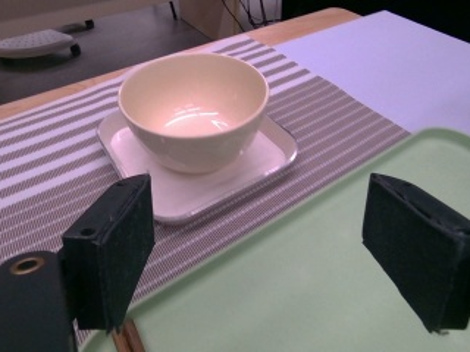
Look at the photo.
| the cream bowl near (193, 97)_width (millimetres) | 110 |
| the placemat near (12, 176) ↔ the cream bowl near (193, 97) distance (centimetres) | 17.8 |
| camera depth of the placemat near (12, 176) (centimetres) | 28.2 |
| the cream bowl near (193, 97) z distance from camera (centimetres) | 30.8 |
